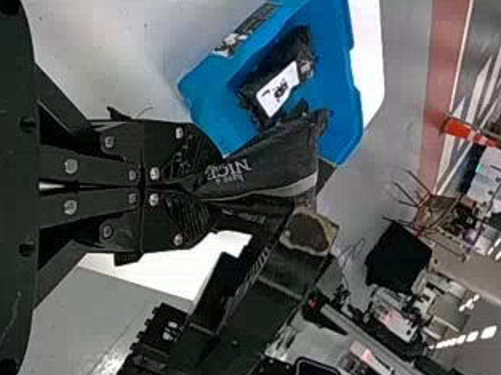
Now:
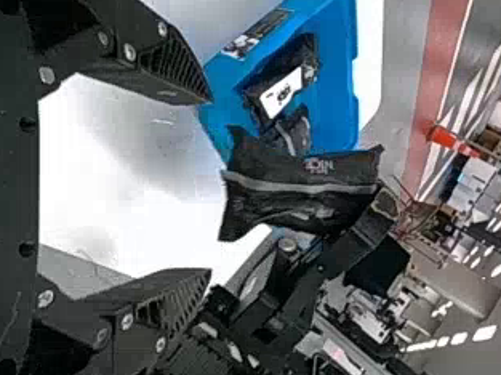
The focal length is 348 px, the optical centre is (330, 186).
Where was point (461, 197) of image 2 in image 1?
[481, 188]
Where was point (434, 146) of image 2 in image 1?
[448, 138]
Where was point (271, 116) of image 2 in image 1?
[270, 114]
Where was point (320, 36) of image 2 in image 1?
[314, 28]
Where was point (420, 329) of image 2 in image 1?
[448, 325]
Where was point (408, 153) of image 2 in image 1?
[422, 146]
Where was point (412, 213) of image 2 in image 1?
[430, 207]
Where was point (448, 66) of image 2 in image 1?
[456, 57]
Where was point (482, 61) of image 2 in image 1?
[491, 49]
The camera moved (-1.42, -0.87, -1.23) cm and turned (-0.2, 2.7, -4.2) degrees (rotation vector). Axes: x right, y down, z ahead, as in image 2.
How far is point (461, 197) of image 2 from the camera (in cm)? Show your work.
Match in image 1: (481, 188)
Lens distortion: small
Corrected for the turn = (481, 188) rotated by (0.2, -2.7, 4.2) degrees = (461, 197)
Parallax in x = 461 - 461 = 0 px, too small to triangulate
Depth ≈ 807.1 cm
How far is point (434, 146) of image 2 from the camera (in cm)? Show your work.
Match in image 1: (448, 138)
Lens distortion: small
Corrected for the turn = (448, 138) rotated by (0.2, -2.7, 4.2) degrees = (433, 146)
Parallax in x = 433 - 434 = -1 px, too small to triangulate
Depth ≈ 544.1 cm
